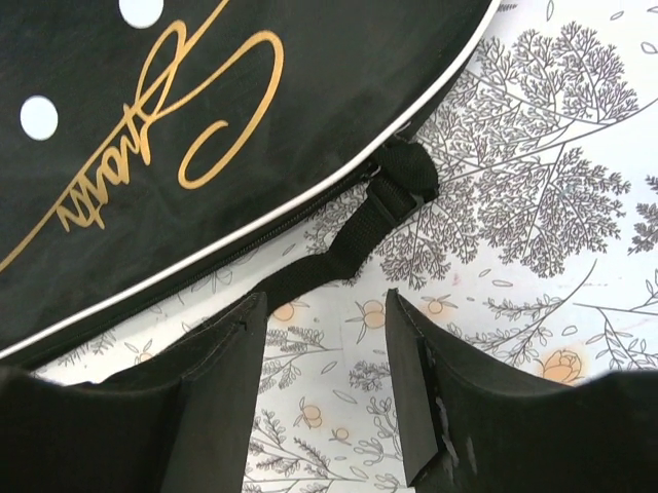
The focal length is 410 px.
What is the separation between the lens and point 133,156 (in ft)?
0.557

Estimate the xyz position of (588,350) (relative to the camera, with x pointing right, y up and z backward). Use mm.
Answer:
(123, -47, -190)

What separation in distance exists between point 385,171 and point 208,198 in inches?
2.99

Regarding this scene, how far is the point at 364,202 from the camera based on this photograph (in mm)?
191

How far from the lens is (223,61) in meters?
0.154

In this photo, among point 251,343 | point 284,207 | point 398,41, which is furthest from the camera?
point 284,207

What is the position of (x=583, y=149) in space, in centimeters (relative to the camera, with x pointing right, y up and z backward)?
(10.9, 4.4, -17.2)

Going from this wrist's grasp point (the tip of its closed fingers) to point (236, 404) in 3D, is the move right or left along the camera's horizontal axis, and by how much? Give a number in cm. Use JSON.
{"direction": "left", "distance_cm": 2.2}

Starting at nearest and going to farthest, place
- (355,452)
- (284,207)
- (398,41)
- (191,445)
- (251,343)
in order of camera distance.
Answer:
(191,445)
(251,343)
(398,41)
(284,207)
(355,452)

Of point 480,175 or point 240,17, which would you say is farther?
point 480,175

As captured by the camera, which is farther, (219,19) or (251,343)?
(219,19)

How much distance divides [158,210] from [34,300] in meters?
0.090

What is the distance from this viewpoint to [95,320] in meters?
0.209

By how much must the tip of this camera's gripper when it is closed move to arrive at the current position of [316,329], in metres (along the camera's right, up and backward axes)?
(-0.005, -0.021, -0.060)

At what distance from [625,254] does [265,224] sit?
160 mm

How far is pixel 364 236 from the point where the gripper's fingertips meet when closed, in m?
0.055

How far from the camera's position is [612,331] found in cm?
18.6

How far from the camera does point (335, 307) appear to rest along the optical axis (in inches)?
8.08

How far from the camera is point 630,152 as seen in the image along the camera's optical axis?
169 mm

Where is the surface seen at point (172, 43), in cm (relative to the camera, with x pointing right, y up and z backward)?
(-6.1, 8.1, -15.6)

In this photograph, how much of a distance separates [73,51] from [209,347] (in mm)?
149

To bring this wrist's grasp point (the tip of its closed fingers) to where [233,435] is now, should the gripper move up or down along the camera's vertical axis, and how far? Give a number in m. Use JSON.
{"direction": "down", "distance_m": 0.026}

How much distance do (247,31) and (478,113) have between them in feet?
0.333

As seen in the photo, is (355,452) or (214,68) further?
(355,452)

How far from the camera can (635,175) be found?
171 millimetres

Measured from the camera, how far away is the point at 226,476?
9.1 centimetres

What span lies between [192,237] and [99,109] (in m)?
0.065
